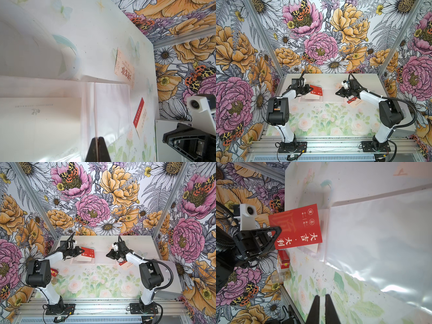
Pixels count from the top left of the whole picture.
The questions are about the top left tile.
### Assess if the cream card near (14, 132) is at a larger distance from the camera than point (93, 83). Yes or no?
no

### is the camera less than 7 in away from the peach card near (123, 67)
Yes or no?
no

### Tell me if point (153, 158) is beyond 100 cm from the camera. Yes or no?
no

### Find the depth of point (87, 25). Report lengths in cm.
26 cm.

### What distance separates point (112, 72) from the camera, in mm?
The camera is 333 mm from point (112, 72).

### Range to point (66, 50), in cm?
Maybe 21 cm.

